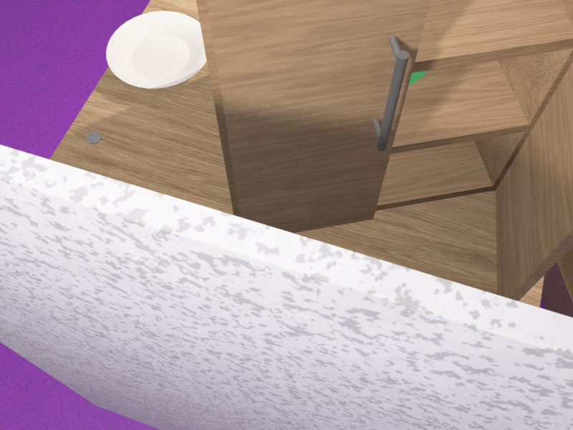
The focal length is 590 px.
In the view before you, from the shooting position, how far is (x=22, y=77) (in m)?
1.990

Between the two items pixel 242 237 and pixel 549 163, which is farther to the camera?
pixel 549 163

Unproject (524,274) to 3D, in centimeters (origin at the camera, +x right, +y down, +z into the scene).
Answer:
(29.6, 7.4, 73.4)

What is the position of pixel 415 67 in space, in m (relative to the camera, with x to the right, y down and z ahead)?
(0.137, -0.157, 0.627)

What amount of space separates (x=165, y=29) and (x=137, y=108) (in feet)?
0.584

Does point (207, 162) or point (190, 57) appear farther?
point (190, 57)

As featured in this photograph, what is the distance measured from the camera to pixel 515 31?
0.641 metres

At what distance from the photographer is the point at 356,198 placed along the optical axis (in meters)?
0.826

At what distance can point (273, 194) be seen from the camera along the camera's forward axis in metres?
0.774

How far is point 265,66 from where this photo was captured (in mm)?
561

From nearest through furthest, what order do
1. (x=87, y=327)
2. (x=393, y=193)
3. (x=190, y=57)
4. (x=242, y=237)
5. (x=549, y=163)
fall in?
(x=242, y=237) → (x=87, y=327) → (x=549, y=163) → (x=393, y=193) → (x=190, y=57)

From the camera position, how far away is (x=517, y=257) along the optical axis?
0.770 meters

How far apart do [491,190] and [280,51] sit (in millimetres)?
506

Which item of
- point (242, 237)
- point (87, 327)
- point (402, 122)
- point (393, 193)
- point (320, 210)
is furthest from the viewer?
point (393, 193)

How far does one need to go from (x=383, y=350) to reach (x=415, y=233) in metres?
0.547

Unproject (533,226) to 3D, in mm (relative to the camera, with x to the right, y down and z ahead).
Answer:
(303, 14, 723)

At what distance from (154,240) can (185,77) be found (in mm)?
730

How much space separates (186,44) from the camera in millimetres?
1065

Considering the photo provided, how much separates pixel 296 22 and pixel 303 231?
413 millimetres

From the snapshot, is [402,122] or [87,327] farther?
[402,122]

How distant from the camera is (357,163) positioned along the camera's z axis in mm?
746

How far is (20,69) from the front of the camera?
200.7 cm

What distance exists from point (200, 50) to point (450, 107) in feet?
1.563
